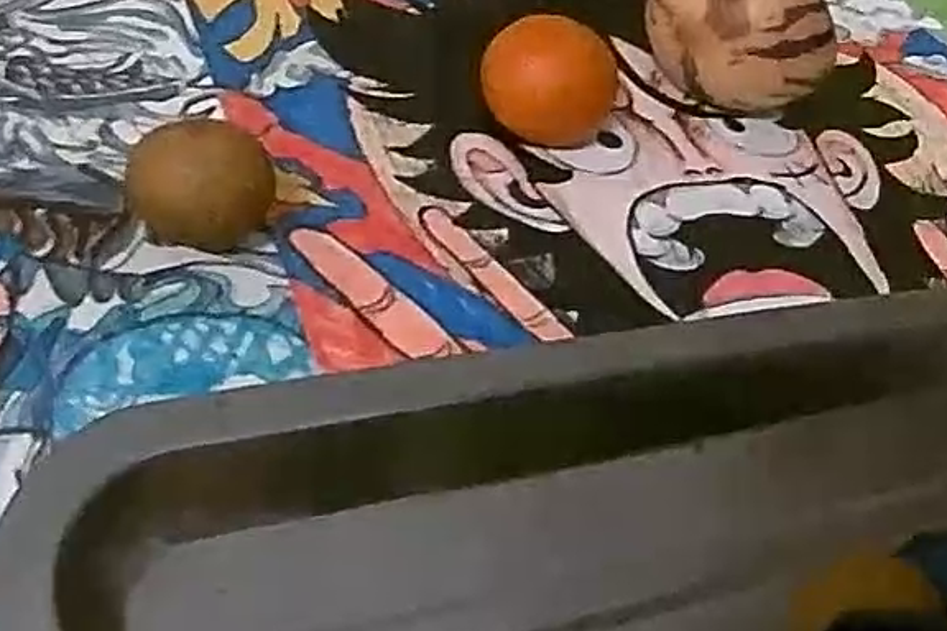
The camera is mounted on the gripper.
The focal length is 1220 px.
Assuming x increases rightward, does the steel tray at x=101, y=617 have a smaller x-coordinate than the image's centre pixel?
Yes
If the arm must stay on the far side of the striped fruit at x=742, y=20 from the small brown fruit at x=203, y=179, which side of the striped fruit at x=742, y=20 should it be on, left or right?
Right
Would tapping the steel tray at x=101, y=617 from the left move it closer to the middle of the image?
Yes
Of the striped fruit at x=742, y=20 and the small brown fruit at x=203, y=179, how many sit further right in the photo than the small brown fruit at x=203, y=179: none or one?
One
